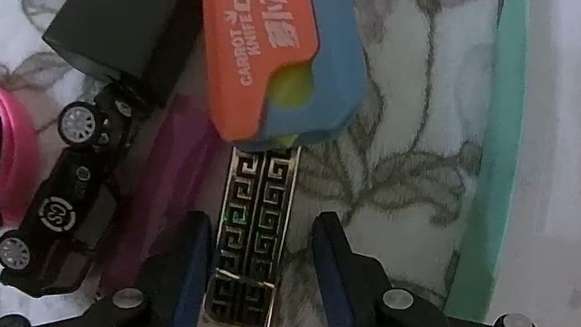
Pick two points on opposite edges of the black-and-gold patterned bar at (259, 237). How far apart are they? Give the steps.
True size ≈ 2.0 cm
Opposite edges: (216, 231), (285, 241)
Size in the image = √((285 - 216)² + (241 - 231)²) = 70 px
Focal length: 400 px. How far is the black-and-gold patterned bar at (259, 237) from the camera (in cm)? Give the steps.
Distance from the camera = focal length × true size / size in the image = 400 × 2.0 / 70 = 11.4 cm
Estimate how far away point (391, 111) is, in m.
0.132
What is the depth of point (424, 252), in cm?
12.1
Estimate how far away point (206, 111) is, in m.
0.134
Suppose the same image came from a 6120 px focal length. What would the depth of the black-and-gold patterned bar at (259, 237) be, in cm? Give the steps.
Distance from the camera = focal length × true size / size in the image = 6120 × 2.0 / 70 = 174.9 cm
